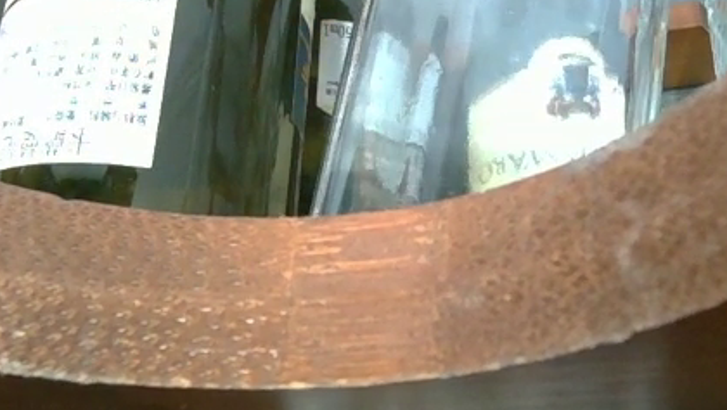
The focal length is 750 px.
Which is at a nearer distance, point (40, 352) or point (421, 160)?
point (40, 352)

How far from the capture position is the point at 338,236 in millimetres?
67

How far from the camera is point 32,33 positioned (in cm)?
17.8

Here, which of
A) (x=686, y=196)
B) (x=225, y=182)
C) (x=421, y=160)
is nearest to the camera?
(x=686, y=196)

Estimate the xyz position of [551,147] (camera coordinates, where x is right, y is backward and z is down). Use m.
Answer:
(0.026, -0.103, -0.008)

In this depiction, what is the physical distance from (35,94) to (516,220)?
0.449 ft

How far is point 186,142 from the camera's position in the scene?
0.169 metres

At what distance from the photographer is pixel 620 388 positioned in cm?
6.0

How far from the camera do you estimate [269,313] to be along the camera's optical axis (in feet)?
0.210

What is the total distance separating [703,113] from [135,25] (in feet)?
0.481

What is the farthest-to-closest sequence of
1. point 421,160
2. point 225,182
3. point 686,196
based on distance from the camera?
point 225,182
point 421,160
point 686,196

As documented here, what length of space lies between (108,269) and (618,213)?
41mm

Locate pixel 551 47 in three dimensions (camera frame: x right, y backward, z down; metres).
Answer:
(0.028, -0.111, -0.024)

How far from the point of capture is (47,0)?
18.1 cm

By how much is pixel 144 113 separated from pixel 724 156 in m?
0.137

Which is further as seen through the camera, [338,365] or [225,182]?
[225,182]

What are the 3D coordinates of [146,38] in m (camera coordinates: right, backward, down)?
(-0.046, -0.173, -0.036)

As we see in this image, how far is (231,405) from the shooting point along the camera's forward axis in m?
0.065

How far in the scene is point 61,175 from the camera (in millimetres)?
160

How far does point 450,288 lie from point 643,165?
18 millimetres

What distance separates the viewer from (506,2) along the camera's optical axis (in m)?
0.115

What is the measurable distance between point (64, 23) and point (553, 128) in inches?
4.67
